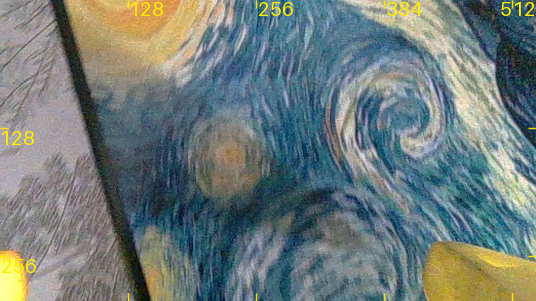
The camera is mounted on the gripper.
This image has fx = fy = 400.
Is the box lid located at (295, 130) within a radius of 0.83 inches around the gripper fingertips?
nope
